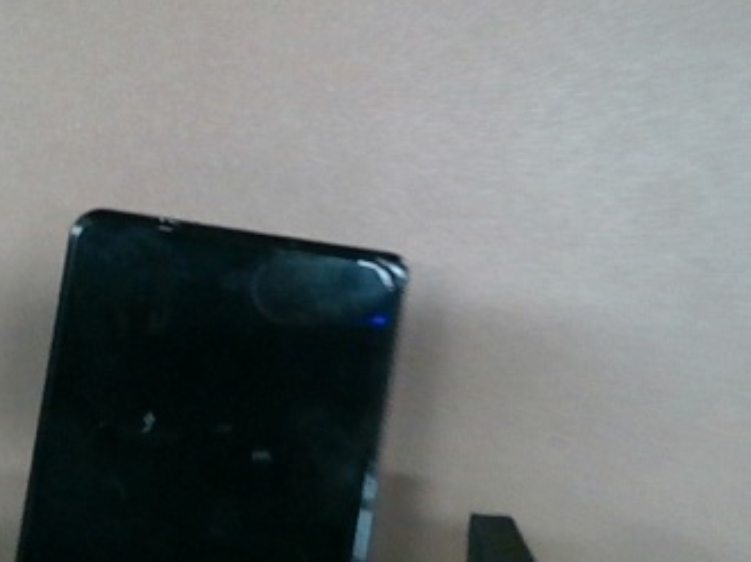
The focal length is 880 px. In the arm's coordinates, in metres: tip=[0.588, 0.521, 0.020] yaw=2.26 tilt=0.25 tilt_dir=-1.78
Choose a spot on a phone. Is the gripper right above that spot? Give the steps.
Phone: at (201, 494)
Going straight down, the gripper lands at: (217, 532)
Gap right in the picture ≈ -0.003 m
Gap up in the picture ≈ 0.006 m
Picture right, in the arm's axes = (cos(yaw), sin(yaw)) = (cos(2.26), sin(2.26)) = (-0.636, 0.772)
Picture up, in the arm's axes = (-sin(yaw), cos(yaw)) = (-0.772, -0.636)
Move = gap right × picture right + gap up × picture up = -0.003 × (-0.636, 0.772) + 0.006 × (-0.772, -0.636) = (-0.003, -0.006) m
New position = tip + move = (0.588, 0.521) + (-0.003, -0.006) = (0.585, 0.515) m
Distance to move = √((-0.003)² + (-0.006)²) = 0.007 m
Lined up (within 0.02 m)? 0.007 < 0.02, so yes
